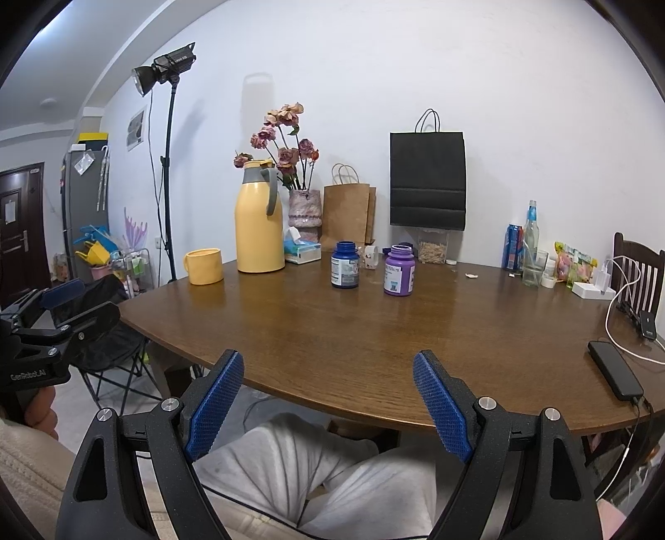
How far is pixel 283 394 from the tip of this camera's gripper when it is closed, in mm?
154

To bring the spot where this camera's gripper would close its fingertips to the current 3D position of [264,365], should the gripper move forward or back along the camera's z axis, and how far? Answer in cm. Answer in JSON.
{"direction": "forward", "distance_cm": 16.4}

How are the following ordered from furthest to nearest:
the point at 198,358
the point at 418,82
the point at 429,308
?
the point at 418,82, the point at 429,308, the point at 198,358

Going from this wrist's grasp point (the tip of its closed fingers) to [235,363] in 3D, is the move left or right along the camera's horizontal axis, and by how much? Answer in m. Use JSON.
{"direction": "left", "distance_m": 0.041}

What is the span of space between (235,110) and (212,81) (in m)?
0.35

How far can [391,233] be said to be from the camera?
93.5 cm

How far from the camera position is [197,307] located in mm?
456

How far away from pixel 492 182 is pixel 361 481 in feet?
3.11

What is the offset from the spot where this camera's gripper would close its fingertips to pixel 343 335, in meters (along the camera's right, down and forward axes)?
(0.021, 0.041, 0.239)

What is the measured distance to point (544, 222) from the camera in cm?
67.2

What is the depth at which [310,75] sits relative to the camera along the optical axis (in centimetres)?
85.2

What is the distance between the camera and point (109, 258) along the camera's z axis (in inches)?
60.08

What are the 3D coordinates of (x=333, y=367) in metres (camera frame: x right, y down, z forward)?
(0.005, 0.102, 0.293)

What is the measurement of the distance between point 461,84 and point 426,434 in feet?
3.52

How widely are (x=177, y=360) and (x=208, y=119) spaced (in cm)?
130.7

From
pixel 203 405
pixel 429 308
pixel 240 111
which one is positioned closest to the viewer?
pixel 203 405

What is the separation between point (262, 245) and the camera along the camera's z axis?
65.5 centimetres

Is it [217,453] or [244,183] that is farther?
[244,183]

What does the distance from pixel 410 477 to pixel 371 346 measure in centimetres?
20.0

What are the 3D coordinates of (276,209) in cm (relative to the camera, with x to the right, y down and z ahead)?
(-13.9, -19.4, 65.0)

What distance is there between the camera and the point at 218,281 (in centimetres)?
61.1

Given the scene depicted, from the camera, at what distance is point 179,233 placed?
141.9 cm

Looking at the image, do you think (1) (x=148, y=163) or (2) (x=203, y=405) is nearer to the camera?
(2) (x=203, y=405)

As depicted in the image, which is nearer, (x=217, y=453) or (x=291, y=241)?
(x=217, y=453)

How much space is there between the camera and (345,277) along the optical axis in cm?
55.2

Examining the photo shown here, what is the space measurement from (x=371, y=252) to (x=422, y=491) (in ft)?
1.92

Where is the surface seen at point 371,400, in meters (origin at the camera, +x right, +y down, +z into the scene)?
(0.044, 0.120, 0.237)
